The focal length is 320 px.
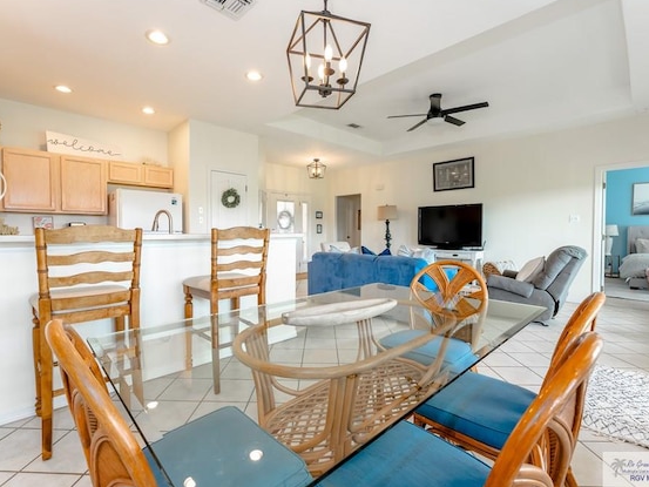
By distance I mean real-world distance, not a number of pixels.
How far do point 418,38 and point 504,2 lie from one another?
566 mm

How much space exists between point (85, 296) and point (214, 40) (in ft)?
6.87

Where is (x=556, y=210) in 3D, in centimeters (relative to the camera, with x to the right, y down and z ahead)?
(347, -50, 497)

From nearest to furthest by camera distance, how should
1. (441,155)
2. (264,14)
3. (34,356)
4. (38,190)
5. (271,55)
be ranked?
(34,356)
(264,14)
(271,55)
(38,190)
(441,155)

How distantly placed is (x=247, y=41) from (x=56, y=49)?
1.62 metres

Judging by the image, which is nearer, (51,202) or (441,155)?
(51,202)

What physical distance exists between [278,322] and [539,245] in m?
5.02

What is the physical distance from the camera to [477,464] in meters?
0.84

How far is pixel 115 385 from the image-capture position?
0.91 m

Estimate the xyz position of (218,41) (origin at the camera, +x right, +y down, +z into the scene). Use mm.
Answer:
(-831, -1583, 2507)

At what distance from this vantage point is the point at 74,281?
150cm

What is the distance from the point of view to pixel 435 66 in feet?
11.4

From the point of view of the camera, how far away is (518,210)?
17.5 feet

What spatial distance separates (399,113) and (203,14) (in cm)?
328

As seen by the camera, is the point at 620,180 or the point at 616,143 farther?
the point at 620,180

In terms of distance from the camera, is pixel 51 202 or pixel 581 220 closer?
pixel 51 202

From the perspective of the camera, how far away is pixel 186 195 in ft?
14.3

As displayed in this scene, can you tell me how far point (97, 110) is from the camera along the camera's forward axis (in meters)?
3.96

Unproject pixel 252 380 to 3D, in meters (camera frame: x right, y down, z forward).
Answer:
(-0.24, 0.46, 1.09)

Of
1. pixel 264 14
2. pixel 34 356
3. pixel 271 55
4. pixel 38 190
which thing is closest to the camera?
pixel 34 356

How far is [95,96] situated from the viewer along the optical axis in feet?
11.6

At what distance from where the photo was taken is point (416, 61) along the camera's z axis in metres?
3.00

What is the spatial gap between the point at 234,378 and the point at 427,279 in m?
2.55
